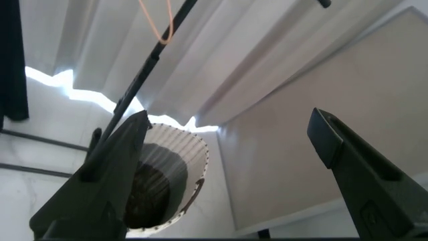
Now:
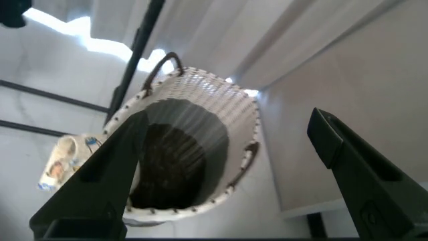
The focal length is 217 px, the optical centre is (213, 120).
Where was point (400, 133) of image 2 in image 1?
[316, 164]
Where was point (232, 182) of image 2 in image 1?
[184, 208]
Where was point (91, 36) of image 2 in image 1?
[74, 87]
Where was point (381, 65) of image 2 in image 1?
[304, 111]
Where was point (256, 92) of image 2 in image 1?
[216, 127]
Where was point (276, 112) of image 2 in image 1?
[232, 144]
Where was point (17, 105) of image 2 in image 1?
[9, 148]
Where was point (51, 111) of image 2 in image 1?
[38, 152]
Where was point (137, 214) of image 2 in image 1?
hidden
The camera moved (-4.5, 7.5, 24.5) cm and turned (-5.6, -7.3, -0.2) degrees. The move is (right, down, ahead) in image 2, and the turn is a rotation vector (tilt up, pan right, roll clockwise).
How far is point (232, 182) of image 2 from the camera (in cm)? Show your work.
Same point in image 1: (184, 208)
Lens distortion: small
Corrected for the turn = (184, 208) rotated by (5.6, 7.3, 0.2) degrees = (212, 183)
Parallax in x = 212 - 232 = -20 px
Pixels from centre = 212 - 213 = -1 px
Depth = (focal length * move right - pixels from centre * move ahead) / parallax = (217 * (-4.5) - (-1) * 24.5) / (-20) = (-976.5 - (-24.5)) / (-20) = -952 / (-20) = 47.6 cm
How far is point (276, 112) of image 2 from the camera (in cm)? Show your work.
Same point in image 1: (232, 144)
Lens distortion: small
Corrected for the turn = (232, 144) rotated by (5.6, 7.3, 0.2) degrees = (260, 123)
Parallax in x = 260 - 276 = -16 px
Pixels from centre = 260 - 213 = 47 px
Depth = (focal length * move right - pixels from centre * move ahead) / parallax = (217 * (-4.5) - 47 * 24.5) / (-16) = (-976.5 - 1151.5) / (-16) = -2128 / (-16) = 133.0 cm
